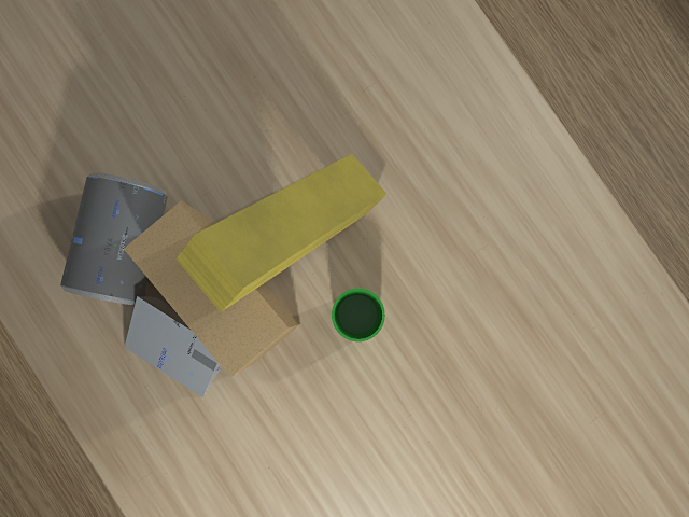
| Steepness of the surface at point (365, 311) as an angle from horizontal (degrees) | 0° |
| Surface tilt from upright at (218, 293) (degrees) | 49° |
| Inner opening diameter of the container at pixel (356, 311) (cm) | 4.3 centimetres |
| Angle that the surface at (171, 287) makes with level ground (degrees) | 0° |
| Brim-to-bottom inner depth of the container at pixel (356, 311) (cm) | 5.2 centimetres |
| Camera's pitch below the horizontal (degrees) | 86° |
